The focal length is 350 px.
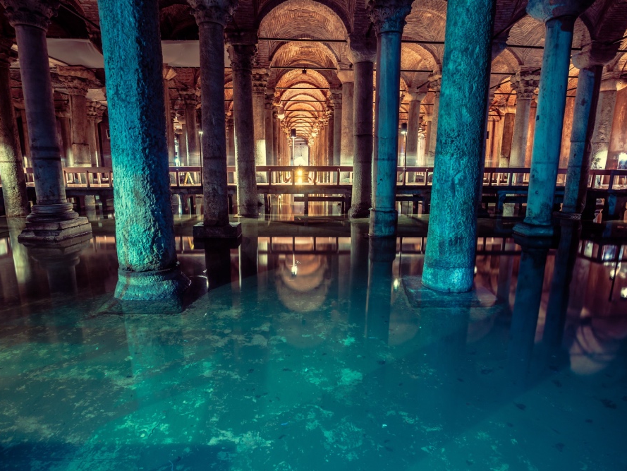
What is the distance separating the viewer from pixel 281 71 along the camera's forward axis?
19.5m

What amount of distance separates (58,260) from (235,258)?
2.93 metres

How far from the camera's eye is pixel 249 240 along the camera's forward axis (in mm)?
7191

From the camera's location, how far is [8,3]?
6363 millimetres

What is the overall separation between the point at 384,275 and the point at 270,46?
1273 cm

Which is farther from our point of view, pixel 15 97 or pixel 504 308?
pixel 15 97

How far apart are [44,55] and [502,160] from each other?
24.5 m

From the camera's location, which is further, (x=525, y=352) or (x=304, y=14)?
(x=304, y=14)

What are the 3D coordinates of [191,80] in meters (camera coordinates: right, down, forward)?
(-6.31, -7.97, 17.91)

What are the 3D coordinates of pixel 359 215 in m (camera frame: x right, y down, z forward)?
(1.26, -0.57, 9.86)

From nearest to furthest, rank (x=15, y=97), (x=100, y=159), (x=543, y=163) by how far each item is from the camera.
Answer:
(x=543, y=163), (x=15, y=97), (x=100, y=159)

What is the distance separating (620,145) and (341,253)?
65.2 feet

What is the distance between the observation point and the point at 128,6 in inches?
134

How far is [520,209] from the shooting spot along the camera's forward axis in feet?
41.7

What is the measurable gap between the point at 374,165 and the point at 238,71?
14.4 ft

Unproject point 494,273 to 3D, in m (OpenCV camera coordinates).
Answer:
(2.61, 0.55, 5.22)

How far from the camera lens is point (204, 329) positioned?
10.9 ft

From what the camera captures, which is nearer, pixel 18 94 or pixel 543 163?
pixel 543 163

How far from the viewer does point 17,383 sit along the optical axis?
7.99ft

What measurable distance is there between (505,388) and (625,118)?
72.6 ft

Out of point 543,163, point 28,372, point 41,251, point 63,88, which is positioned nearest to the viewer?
point 28,372

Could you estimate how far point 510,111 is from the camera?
23.3 metres

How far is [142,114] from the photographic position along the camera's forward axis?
140 inches
